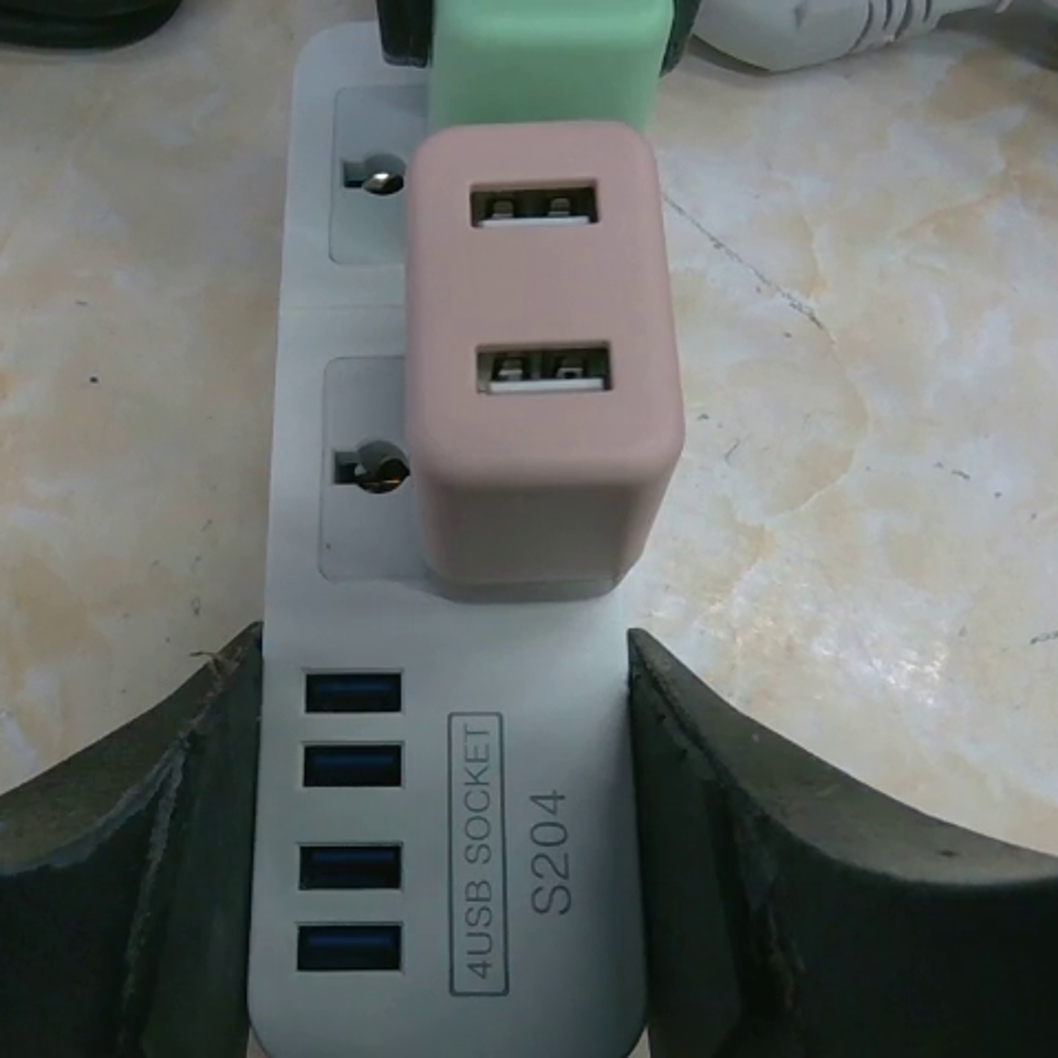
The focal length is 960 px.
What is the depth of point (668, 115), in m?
0.20
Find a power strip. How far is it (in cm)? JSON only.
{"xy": [444, 849], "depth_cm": 11.7}
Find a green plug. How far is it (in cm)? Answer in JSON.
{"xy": [541, 60], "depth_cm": 10.0}
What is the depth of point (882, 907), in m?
0.06
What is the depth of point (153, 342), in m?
0.18
